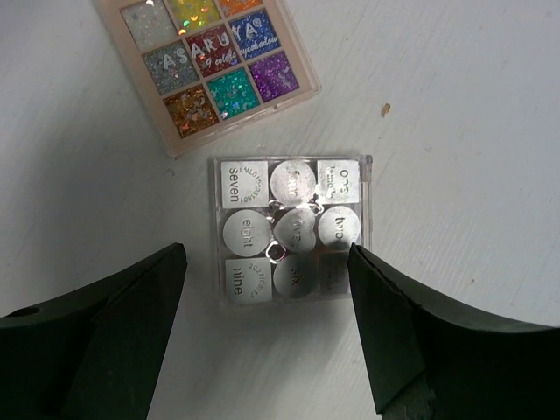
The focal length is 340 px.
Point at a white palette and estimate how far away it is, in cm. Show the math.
Pixel: (293, 229)
Opposite edges: (217, 232), (369, 228)
Span in pixels = sqrt((369 - 217)^2 + (232 - 228)^2) = 152 px
Physical span ≈ 7.1 cm
Depth = focal length * physical span / span in pixels = 340 * 7.1 / 152 = 15.9 cm
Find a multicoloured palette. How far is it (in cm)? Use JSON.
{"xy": [210, 61], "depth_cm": 14.2}
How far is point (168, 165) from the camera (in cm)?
14.6
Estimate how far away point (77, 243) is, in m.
0.14
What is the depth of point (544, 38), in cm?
17.6
